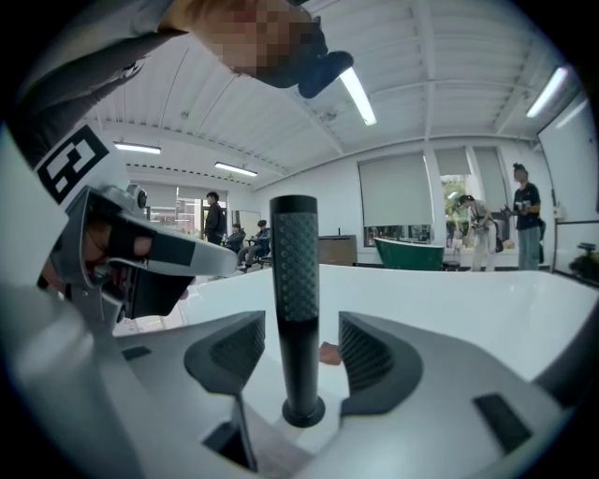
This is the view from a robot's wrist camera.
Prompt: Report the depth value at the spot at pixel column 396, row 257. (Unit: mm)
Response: The camera is 2055 millimetres from the spot at pixel column 396, row 257.

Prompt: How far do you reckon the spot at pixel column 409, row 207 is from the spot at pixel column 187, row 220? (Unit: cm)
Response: I'd say 588.3 centimetres.

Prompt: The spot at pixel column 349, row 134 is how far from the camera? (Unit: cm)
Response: I'd say 239.9 centimetres.

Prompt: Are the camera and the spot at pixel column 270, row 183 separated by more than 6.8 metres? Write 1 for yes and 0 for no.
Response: 0

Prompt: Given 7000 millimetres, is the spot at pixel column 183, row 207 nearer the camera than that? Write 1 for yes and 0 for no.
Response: 1

